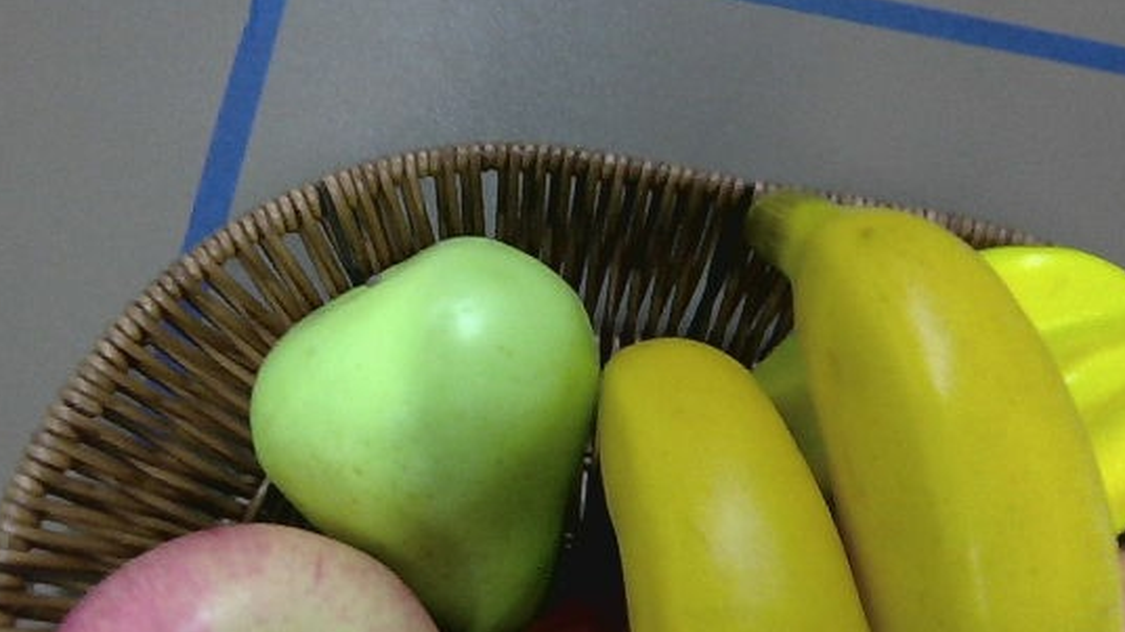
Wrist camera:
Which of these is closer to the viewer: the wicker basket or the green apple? the green apple
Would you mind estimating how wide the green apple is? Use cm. 6.4 centimeters
